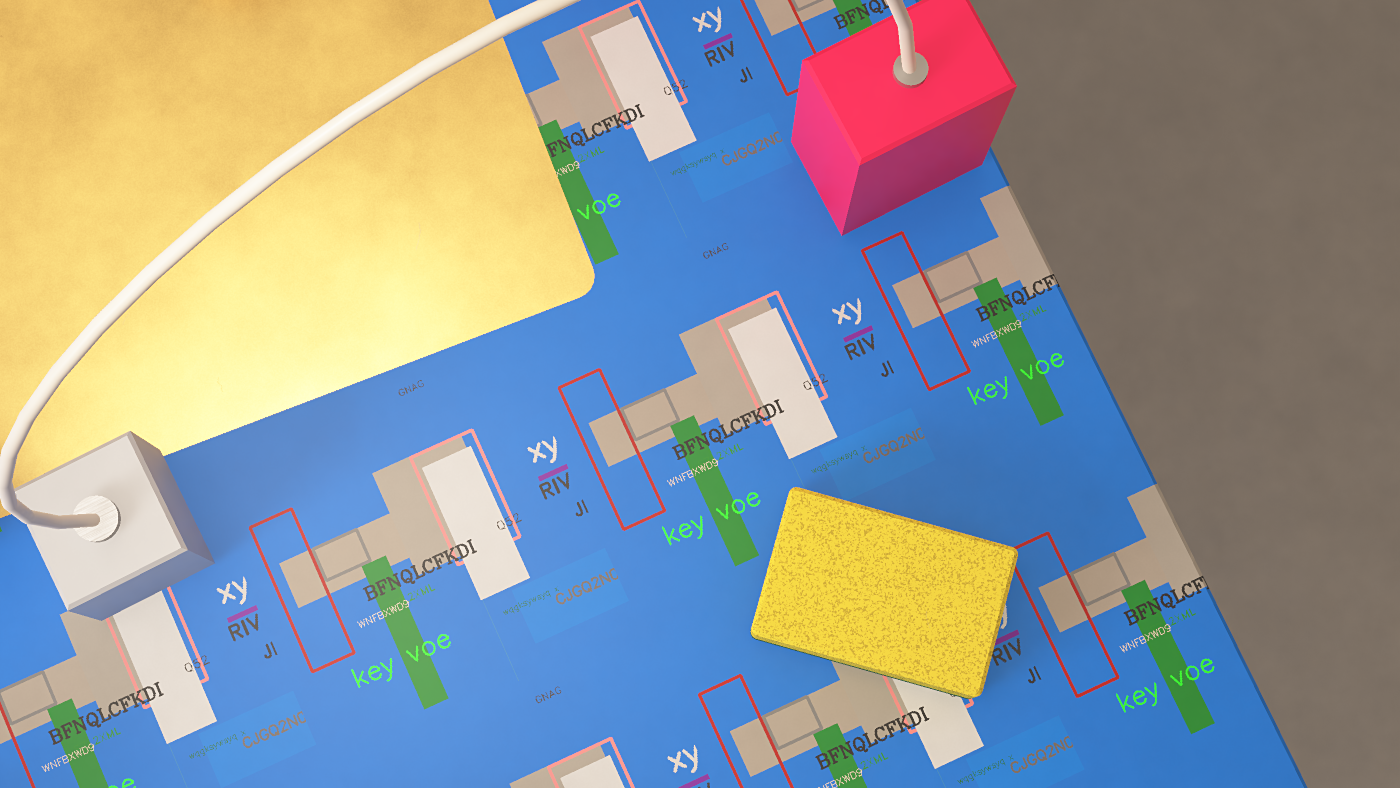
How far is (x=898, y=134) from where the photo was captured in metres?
1.075

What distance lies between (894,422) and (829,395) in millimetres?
34

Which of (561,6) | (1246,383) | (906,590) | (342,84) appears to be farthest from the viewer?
(1246,383)

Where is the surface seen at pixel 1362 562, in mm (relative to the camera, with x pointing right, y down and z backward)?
(562, 143, -2086)

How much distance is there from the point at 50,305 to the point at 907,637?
0.448 meters

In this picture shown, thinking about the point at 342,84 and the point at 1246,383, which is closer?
the point at 342,84

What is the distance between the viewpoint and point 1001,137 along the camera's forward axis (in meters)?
2.146

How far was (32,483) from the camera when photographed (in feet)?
3.685

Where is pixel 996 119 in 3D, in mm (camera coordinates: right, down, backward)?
(136, -126, -1127)

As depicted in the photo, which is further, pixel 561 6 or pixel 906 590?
pixel 906 590

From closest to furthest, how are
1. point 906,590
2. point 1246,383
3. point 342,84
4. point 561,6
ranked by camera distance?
point 561,6 → point 906,590 → point 342,84 → point 1246,383

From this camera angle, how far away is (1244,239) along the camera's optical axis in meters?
2.131

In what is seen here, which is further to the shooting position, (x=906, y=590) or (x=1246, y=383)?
(x=1246, y=383)

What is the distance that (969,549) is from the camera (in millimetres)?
1153

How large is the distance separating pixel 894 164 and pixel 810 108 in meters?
0.047

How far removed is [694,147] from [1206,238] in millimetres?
1014

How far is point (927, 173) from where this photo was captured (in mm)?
1167

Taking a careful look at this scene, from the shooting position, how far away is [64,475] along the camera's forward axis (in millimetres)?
1124

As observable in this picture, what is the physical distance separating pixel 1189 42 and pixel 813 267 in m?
1.051

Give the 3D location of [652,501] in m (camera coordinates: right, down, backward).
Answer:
(-0.023, 0.052, -1.190)

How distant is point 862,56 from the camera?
1.080m

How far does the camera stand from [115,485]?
112.3cm

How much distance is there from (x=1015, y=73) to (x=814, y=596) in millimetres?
1096
